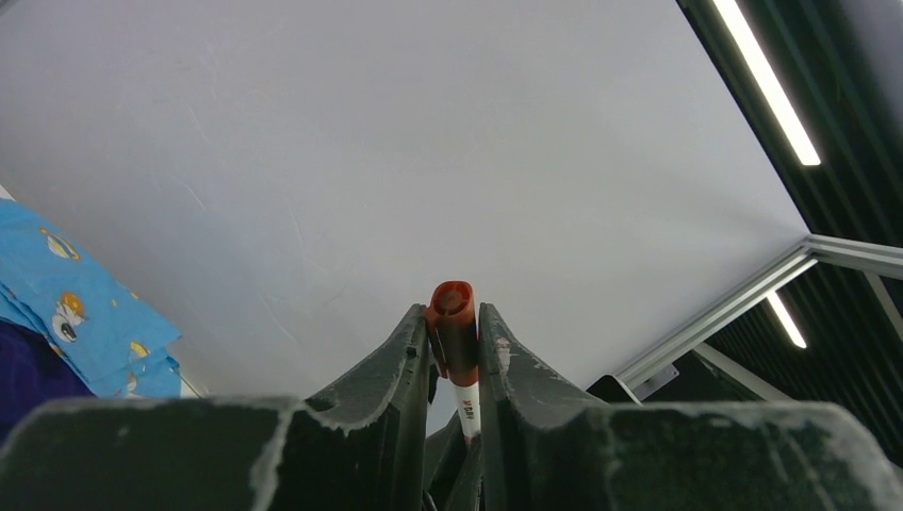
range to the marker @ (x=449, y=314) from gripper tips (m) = 0.025
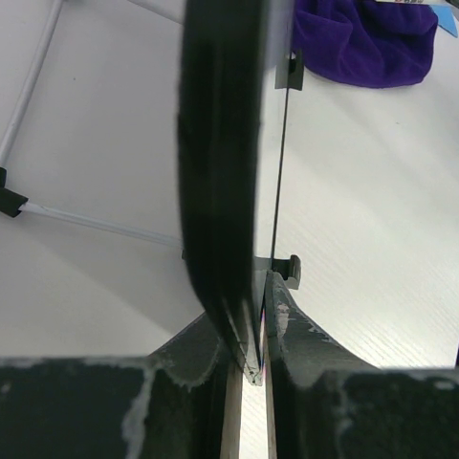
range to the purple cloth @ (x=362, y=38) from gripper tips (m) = 0.323
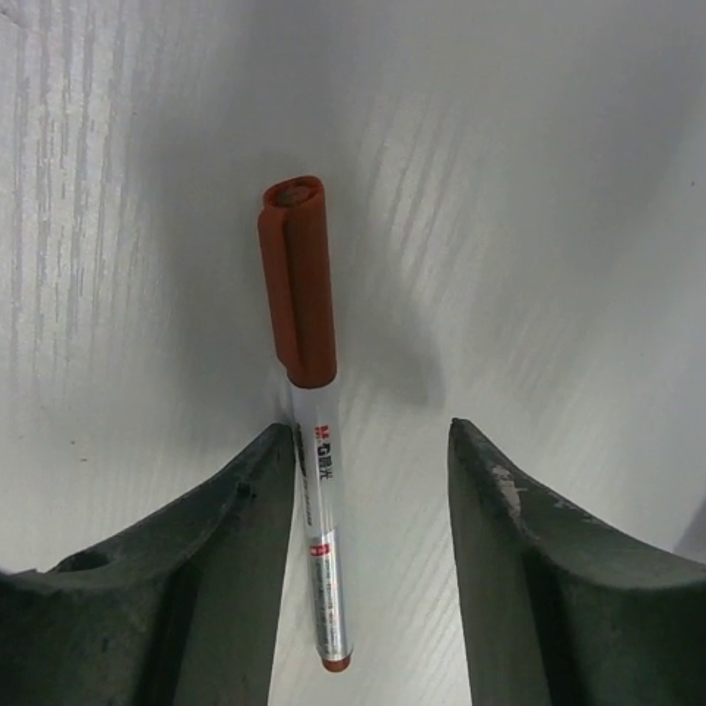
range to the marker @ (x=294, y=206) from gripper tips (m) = 0.058
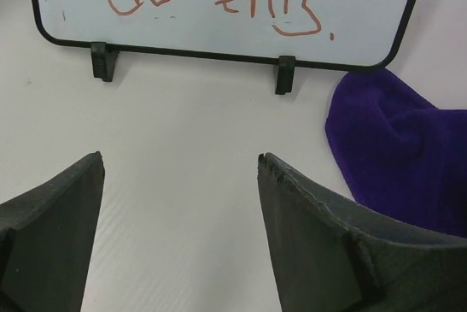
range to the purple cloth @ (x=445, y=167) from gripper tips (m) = 0.230
